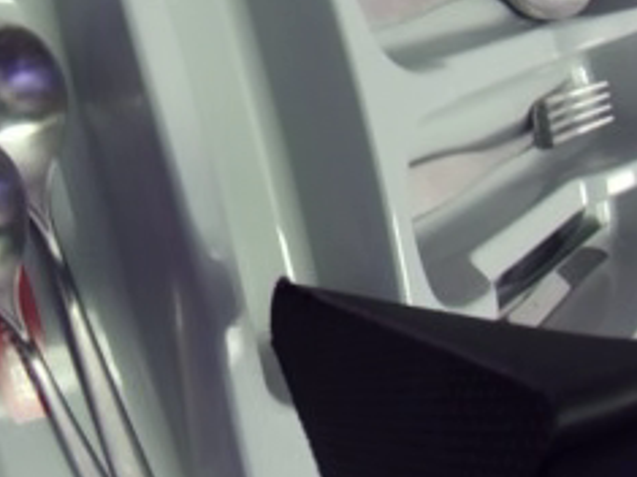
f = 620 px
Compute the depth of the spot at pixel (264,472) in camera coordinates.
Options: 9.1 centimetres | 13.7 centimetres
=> 13.7 centimetres
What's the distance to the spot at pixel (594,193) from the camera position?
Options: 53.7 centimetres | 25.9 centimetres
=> 25.9 centimetres
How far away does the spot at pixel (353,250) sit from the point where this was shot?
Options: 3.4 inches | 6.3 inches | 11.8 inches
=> 6.3 inches
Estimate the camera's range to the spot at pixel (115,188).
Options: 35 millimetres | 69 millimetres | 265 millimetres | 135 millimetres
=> 135 millimetres
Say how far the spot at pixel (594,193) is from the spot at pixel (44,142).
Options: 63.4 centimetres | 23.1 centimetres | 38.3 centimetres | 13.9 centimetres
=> 23.1 centimetres
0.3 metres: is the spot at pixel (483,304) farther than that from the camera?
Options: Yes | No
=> No
